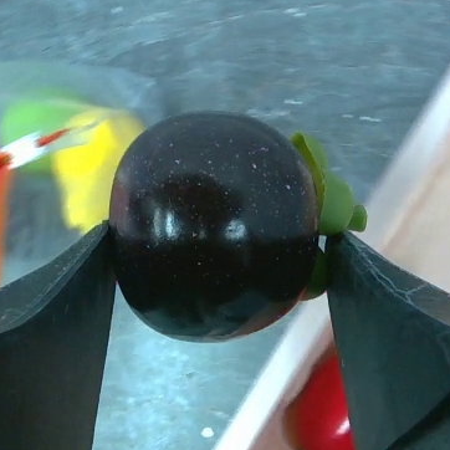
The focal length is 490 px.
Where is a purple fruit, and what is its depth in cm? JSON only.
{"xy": [204, 194], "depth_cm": 12.1}
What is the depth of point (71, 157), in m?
0.329
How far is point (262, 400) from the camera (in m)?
0.220
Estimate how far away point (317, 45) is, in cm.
39.1
